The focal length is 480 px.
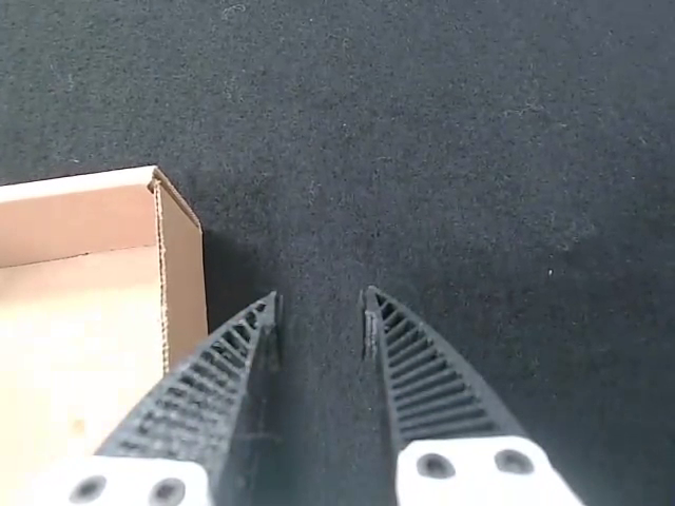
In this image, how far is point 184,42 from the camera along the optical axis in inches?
9.91

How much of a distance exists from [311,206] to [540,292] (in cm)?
10.1

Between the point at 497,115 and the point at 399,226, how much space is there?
0.07m

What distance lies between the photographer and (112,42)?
256mm

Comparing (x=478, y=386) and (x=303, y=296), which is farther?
(x=303, y=296)

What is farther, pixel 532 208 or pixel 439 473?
pixel 532 208

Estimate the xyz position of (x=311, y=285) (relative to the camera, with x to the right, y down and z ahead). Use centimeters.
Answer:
(-0.8, 1.6, 19.9)

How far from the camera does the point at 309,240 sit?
0.21 metres

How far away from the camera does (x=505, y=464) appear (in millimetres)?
80

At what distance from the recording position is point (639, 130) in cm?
21.1

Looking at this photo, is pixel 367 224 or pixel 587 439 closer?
pixel 587 439

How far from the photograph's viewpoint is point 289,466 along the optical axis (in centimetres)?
17.5

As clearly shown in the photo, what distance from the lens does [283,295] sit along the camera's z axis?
198 mm

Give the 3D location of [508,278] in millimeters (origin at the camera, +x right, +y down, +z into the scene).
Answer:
(71, 13, 193)

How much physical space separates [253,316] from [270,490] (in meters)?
0.09

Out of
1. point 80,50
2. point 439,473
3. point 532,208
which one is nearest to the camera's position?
point 439,473

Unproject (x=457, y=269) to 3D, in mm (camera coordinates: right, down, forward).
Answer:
(52, 9, 196)

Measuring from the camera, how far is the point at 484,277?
194 millimetres

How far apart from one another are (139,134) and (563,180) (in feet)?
0.64

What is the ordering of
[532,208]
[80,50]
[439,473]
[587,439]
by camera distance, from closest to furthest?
1. [439,473]
2. [587,439]
3. [532,208]
4. [80,50]

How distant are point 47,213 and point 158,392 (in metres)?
0.11

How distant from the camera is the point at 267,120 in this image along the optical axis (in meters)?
0.23

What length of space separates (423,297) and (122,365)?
0.401 ft
